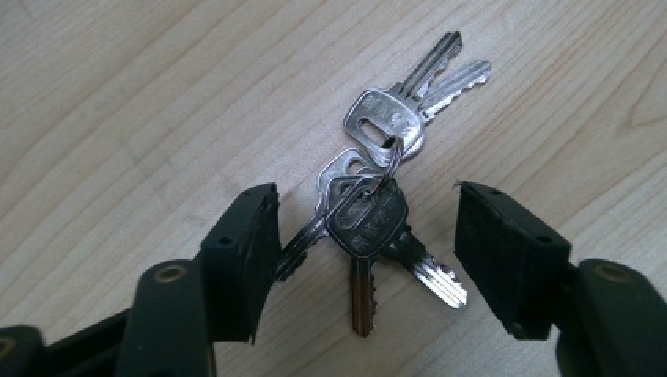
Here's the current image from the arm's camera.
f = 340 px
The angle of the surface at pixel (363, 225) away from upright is 85°.
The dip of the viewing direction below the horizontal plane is 85°.
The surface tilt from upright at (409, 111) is 87°.
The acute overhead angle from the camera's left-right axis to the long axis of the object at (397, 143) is 68°.
